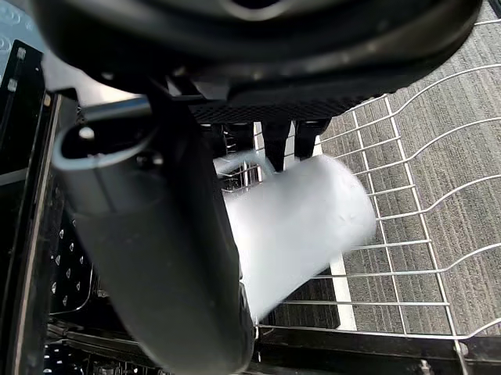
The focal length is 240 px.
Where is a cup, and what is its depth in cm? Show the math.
Location: (301, 227)
Edge pixels: (276, 173), (317, 274)
Apparent size = sqrt((317 - 276)^2 + (274 - 173)^2) = 109 px
Real size ≈ 6.7 cm
Distance from the camera = focal length * real size / apparent size = 240 * 6.7 / 109 = 14.8 cm
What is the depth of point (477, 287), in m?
0.46
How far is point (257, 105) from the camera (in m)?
0.07
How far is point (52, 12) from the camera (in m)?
0.04
